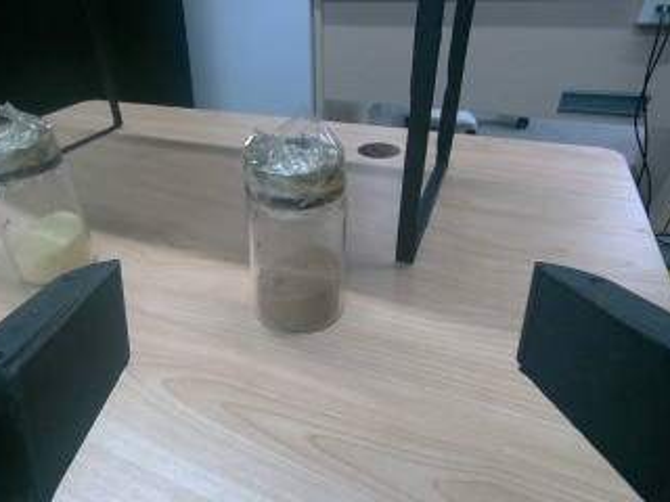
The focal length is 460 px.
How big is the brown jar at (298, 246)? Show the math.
Physical span ≈ 13.7 cm
Edge pixels: (292, 121), (303, 332)
Span in pixels = √((303 − 292)² + (332 − 121)²) = 211 px
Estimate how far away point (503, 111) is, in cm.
150.7
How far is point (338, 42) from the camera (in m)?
1.661
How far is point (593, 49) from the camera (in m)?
1.297
